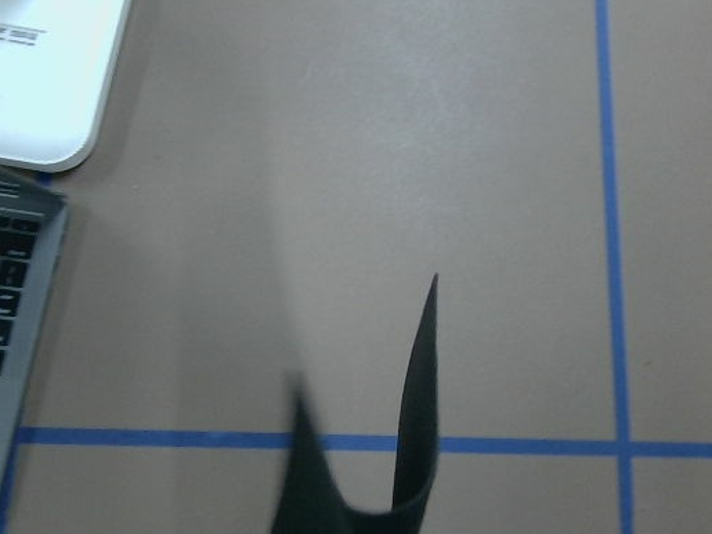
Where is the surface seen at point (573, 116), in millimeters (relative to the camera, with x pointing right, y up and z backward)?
(160, 111, -481)

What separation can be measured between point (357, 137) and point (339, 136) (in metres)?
0.01

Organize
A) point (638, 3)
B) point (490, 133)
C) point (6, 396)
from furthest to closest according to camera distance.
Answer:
point (638, 3) > point (490, 133) > point (6, 396)

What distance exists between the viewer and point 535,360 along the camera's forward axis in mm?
434

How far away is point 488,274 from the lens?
444 mm

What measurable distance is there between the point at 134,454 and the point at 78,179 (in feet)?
0.61

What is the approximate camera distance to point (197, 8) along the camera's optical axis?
46.2cm

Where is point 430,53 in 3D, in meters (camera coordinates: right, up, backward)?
(0.055, 0.158, -0.479)

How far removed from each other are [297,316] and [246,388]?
57 millimetres

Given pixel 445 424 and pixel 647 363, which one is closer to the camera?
pixel 445 424

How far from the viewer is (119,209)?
42.2cm

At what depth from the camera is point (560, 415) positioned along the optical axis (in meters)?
0.43

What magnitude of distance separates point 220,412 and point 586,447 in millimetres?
241

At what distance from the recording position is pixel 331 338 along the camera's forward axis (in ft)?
1.38

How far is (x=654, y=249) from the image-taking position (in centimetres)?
46.4

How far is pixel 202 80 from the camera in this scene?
0.45 metres

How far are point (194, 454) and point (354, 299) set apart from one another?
14.3cm

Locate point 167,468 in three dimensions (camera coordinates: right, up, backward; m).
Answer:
(-0.117, -0.125, -0.388)

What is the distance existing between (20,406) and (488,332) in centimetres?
30.5

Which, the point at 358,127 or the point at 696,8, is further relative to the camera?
the point at 696,8

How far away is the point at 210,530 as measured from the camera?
383 millimetres

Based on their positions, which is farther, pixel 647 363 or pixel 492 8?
pixel 492 8

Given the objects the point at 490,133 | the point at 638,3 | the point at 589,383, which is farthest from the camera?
the point at 638,3
